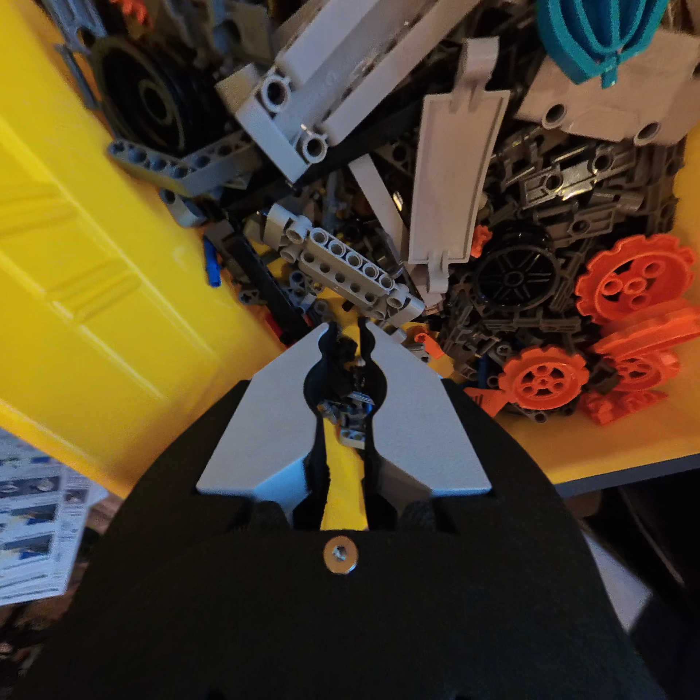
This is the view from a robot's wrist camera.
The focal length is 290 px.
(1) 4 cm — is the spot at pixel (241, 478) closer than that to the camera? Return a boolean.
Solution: False
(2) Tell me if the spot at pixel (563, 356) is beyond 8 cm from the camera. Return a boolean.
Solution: True
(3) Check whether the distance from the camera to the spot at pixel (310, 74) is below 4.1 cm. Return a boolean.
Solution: False
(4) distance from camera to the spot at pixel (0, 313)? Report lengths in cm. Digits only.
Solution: 6.5
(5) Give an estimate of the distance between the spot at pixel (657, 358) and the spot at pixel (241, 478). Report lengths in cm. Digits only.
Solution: 19.5
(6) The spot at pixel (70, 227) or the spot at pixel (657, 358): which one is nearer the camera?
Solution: spot at pixel (70, 227)
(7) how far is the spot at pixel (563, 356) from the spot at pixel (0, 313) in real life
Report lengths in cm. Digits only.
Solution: 19.5
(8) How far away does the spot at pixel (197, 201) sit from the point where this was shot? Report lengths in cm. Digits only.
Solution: 12.0
